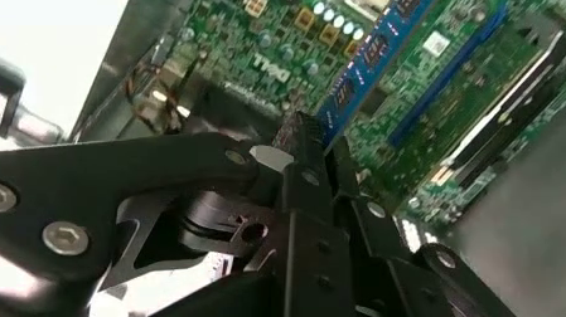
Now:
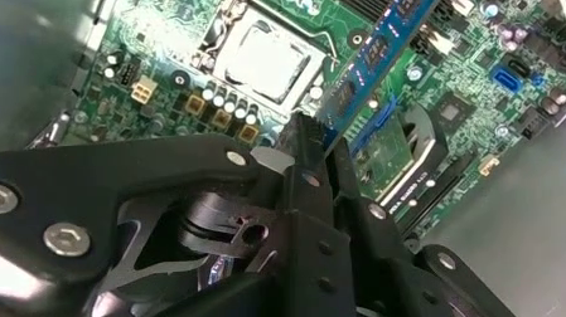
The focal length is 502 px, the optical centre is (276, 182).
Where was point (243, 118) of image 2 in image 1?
[350, 34]
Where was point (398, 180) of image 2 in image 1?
[523, 74]
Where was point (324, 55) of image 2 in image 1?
out of view
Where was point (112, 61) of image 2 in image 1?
out of view
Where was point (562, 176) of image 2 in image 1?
out of view
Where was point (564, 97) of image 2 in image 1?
out of view
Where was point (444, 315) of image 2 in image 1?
on the gripper
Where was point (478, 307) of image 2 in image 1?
on the gripper
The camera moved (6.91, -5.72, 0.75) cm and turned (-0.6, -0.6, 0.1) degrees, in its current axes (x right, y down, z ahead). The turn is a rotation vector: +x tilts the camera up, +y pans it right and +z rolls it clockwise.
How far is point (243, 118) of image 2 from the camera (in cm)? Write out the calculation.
Match in image 1: (350, 34)
Lens distortion: small
Without the rotation = (350, 34) rotated by (0.6, 0.6, -0.1) degrees = (355, 28)
Parallax in x = 355 - 243 = 112 px
Pixels from centre = 355 - 276 = 79 px
Depth = (focal length * move right - pixels from centre * move ahead) / parallax = (502 * 6.91 - 79 * 0.75) / 112 = (3468.82 - 59.25) / 112 = 3409.57 / 112 = 30.4 cm
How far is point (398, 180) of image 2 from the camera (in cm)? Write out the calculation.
Match in image 1: (523, 74)
Lens distortion: small
Without the rotation = (523, 74) rotated by (0.6, 0.6, -0.1) degrees = (530, 67)
Parallax in x = 530 - 398 = 132 px
Pixels from centre = 530 - 276 = 254 px
Depth = (focal length * move right - pixels from centre * move ahead) / parallax = (502 * 6.91 - 254 * 0.75) / 132 = (3468.82 - 190.5) / 132 = 3278.32 / 132 = 24.8 cm
